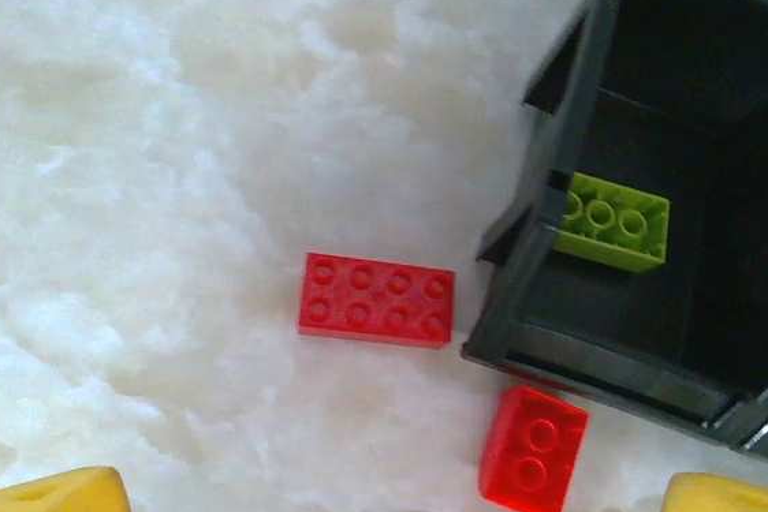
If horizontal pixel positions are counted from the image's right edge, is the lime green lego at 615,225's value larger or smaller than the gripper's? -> smaller
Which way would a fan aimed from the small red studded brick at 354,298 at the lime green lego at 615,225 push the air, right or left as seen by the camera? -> right
